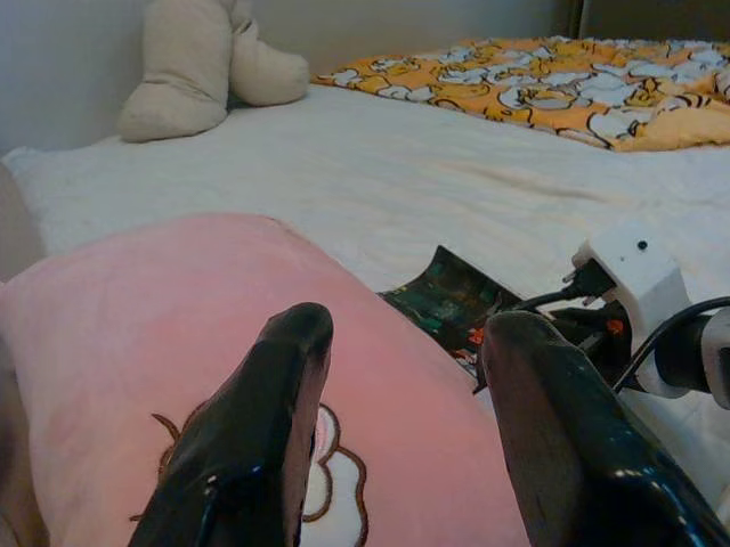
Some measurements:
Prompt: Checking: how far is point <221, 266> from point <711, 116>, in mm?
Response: 833 mm

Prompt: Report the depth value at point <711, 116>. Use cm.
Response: 75.9 cm

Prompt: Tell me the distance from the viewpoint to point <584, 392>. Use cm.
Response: 6.8 cm

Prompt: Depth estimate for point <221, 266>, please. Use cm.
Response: 31.2 cm

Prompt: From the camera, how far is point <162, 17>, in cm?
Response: 101.2 cm

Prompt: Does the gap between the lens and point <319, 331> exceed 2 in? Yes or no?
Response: yes

